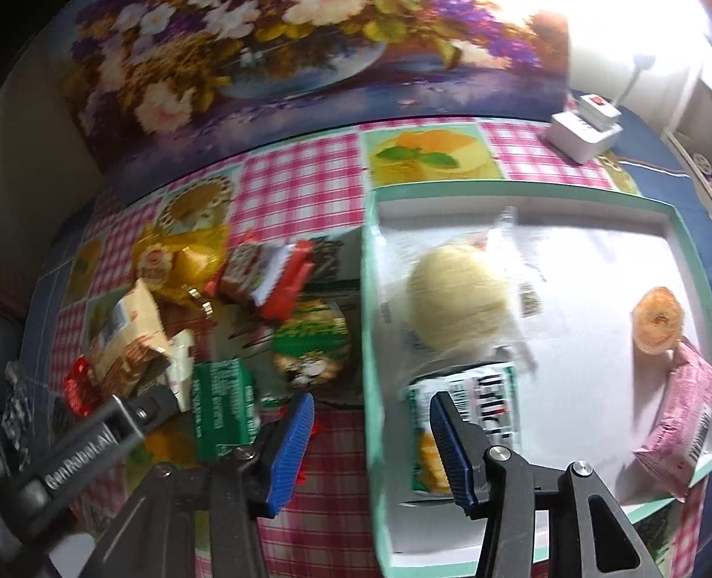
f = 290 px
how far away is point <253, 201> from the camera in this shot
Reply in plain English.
The estimated depth of point <253, 201> from the camera is 246 mm.
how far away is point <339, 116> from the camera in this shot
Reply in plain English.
The estimated depth of point <339, 116> from the camera is 261 mm.
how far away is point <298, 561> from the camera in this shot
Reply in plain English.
The estimated depth of point <298, 561> from the camera is 119 mm.
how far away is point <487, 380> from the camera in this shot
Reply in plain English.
The estimated depth of point <487, 380> from the camera is 124 mm.
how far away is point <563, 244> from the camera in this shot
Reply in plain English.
The estimated depth of point <563, 244> from the camera is 172 mm.
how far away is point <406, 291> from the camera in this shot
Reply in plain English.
The estimated depth of point <406, 291> from the camera is 147 mm.
